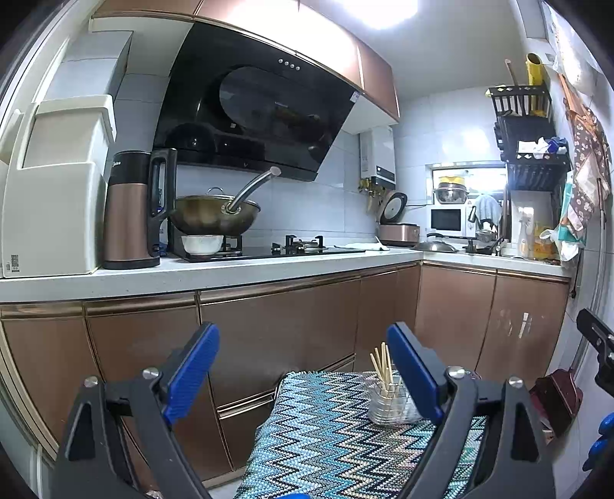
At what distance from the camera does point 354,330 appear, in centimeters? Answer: about 85 cm
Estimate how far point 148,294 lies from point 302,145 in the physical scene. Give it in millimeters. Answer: about 1001 mm
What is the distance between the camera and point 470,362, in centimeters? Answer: about 97 cm
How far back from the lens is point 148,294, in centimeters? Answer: about 39 cm
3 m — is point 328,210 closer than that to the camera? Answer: yes
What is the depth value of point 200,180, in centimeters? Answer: about 96 cm
